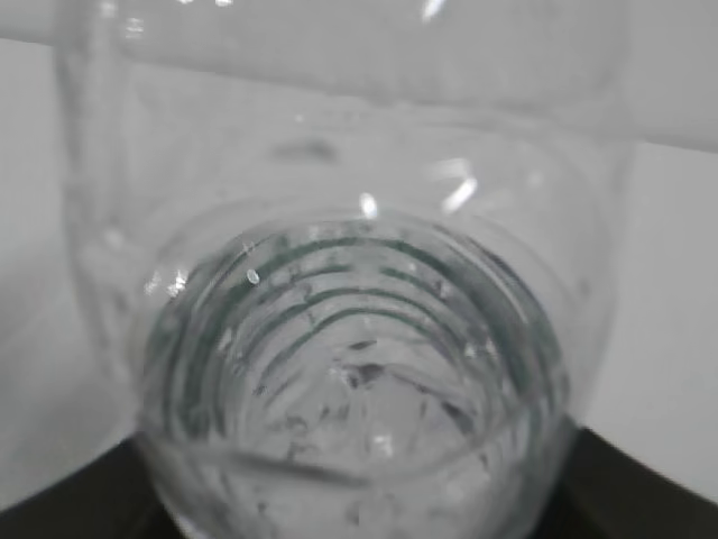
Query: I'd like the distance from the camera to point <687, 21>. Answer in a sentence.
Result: The z-distance from the camera to point <687, 21> is 41.6 cm.
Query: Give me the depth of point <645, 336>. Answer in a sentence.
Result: Point <645, 336> has a depth from the camera of 30.6 cm.
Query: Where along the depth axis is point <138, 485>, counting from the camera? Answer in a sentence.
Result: From the viewpoint of this photo, point <138, 485> is 6.9 cm away.
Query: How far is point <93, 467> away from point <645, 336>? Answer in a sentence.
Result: A string stretched from point <93, 467> to point <645, 336> would measure 30.2 cm.
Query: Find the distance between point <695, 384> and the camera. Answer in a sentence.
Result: The range from the camera to point <695, 384> is 28.0 cm.
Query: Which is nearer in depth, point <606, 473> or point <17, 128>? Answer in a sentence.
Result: Of point <606, 473> and point <17, 128>, the one in front from the camera's view is point <606, 473>.
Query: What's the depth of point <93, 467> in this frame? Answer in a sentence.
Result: Seen from the camera, point <93, 467> lies at a depth of 7.4 cm.
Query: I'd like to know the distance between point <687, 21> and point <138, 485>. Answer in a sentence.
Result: The distance from point <687, 21> to point <138, 485> is 48.4 cm.
